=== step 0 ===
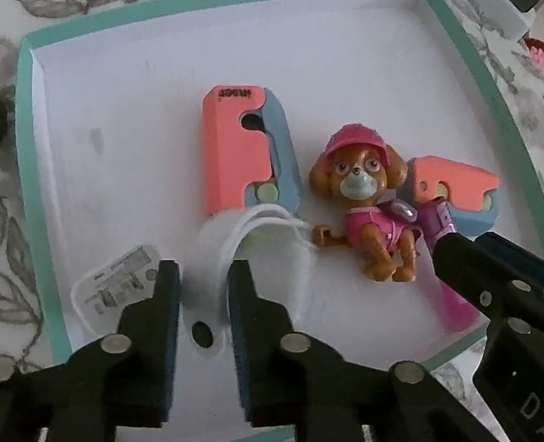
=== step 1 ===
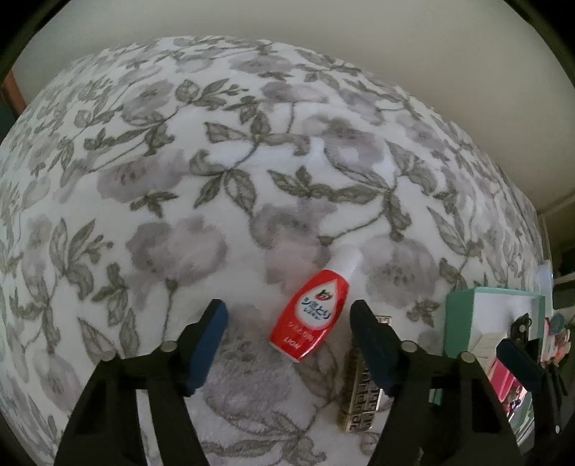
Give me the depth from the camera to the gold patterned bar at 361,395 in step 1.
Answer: 0.103 m
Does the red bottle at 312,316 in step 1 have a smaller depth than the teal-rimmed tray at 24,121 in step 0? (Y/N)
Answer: Y
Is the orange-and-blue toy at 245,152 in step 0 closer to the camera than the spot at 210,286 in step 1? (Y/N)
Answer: N
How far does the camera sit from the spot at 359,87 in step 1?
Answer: 0.209 m
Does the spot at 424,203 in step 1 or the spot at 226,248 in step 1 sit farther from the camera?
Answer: The spot at 424,203 in step 1
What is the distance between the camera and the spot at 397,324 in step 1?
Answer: 0.136 m
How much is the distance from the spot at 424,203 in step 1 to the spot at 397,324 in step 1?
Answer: 0.111 m
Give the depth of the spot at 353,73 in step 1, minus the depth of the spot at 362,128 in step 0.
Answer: 0.043 m
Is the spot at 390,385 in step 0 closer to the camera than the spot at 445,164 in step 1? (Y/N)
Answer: Y
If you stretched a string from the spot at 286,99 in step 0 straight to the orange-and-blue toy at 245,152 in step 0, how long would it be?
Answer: 0.055 m
